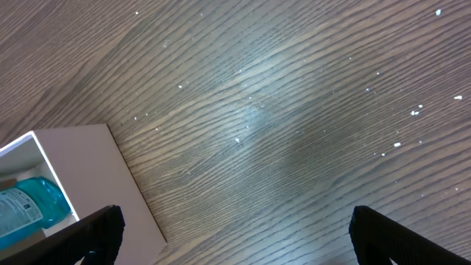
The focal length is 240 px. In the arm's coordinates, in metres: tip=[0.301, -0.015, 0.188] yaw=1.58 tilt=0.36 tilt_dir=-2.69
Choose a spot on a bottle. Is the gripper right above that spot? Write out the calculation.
Bottle: at (34, 208)
Spot straight below the gripper: (260, 143)
Offset right in the picture: about -0.291 m
Offset up in the picture: about -0.089 m
Picture right, in the arm's axes = (cos(yaw), sin(yaw)) = (cos(1.58), sin(1.58)) = (-0.009, 1.000)
Picture up, in the arm's axes = (-sin(yaw), cos(yaw)) = (-1.000, -0.009)
Move = offset right * picture right + offset up * picture up = -0.291 * (-0.009, 1.000) + (-0.089) * (-1.000, -0.009) = (0.092, -0.290) m
New position = tip + move = (0.301, -0.015) + (0.092, -0.290) = (0.393, -0.305) m
Length of the move = sqrt(0.092^2 + (-0.290)^2) = 0.304 m
Lined up (within 0.02 m)? 0.304 >= 0.02, so no
